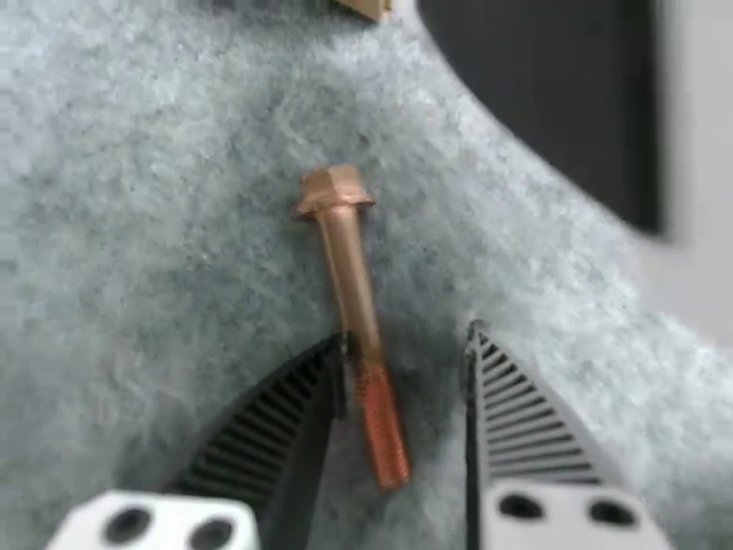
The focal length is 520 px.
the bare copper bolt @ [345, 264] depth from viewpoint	5 in.
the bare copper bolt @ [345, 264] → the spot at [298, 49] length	2 in.
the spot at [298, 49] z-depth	5 in.
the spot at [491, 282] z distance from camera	5 in.
